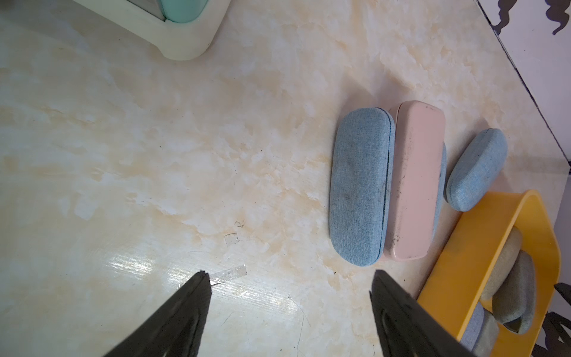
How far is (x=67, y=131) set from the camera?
14.6 centimetres

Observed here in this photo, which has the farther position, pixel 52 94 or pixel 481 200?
pixel 481 200

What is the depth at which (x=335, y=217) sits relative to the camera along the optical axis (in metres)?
0.223

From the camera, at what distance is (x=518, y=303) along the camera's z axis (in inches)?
12.73

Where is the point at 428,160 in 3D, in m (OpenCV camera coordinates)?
(0.152, -0.013, 0.214)

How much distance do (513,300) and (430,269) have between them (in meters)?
0.144

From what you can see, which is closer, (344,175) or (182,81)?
(182,81)

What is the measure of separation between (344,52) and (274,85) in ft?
0.323

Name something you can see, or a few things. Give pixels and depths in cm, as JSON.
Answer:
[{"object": "worktop", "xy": [135, 266], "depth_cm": 16.8}]

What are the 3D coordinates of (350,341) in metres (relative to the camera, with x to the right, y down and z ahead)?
(0.088, 0.215, 0.272)

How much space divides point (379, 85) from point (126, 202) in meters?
0.298

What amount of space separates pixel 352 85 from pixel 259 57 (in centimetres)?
11.7

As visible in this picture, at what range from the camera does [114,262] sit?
0.534 feet

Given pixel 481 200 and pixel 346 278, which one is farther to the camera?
pixel 481 200

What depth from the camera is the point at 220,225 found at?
0.633 feet

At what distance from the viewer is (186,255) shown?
0.183 meters

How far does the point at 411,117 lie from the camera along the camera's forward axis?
7.86 inches

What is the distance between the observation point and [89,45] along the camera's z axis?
0.483ft
